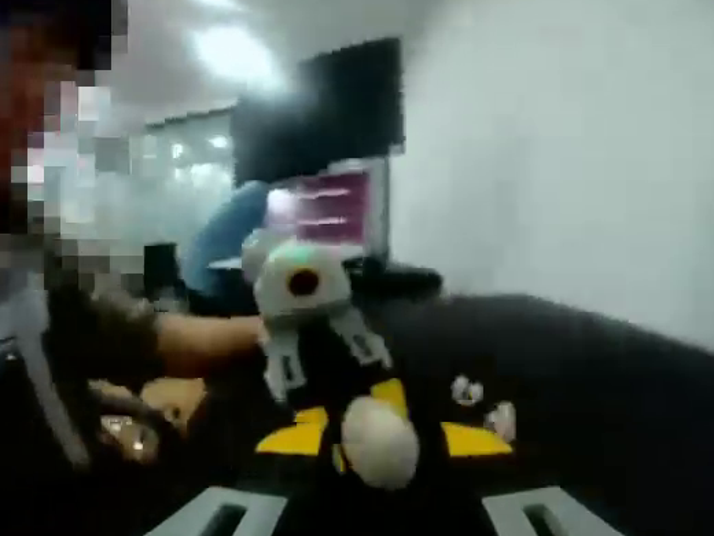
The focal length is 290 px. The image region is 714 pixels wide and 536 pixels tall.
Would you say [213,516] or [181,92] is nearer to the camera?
[213,516]

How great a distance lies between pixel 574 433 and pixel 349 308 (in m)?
0.21

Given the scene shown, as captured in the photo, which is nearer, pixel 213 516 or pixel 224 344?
pixel 213 516

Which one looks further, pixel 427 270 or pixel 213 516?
pixel 427 270

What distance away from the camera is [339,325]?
0.24 meters

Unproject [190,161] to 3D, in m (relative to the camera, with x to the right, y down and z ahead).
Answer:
(-1.785, -1.153, 2.590)

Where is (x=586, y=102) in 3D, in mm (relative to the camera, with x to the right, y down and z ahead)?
(510, -405, 433)

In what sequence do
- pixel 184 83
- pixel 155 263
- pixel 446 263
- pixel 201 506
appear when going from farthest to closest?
pixel 184 83, pixel 155 263, pixel 446 263, pixel 201 506

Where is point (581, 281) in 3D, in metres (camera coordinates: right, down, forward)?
(0.527, 0.020, 0.540)

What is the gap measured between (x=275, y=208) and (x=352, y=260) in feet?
1.27

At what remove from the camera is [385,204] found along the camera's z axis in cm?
240.7

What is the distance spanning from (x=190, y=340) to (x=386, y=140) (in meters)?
0.61

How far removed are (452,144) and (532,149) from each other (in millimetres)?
557

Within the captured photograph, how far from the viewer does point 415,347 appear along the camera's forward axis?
0.38 meters

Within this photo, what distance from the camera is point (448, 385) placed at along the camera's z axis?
259 millimetres

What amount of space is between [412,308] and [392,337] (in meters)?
0.22

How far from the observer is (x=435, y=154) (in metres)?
1.38

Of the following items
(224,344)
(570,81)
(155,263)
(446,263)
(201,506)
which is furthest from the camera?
(155,263)

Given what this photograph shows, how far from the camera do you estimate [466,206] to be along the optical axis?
1129 mm

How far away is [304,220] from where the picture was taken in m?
0.87

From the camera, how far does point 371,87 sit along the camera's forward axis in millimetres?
670

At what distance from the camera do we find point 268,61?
92.02 inches

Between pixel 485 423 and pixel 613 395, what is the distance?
0.481 ft
